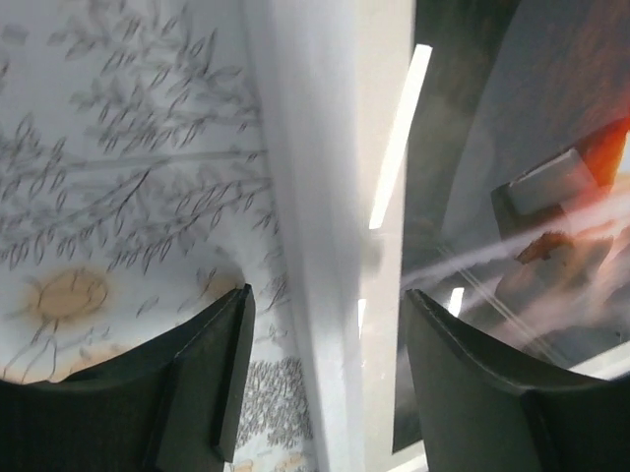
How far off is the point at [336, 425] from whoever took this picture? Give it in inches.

8.3 in

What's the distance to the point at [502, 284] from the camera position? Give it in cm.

20.6 cm

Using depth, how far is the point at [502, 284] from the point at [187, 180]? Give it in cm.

15.9 cm

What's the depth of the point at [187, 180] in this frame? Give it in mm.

124 mm

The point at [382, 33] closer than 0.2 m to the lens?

yes

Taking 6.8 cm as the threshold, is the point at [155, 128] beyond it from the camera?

yes

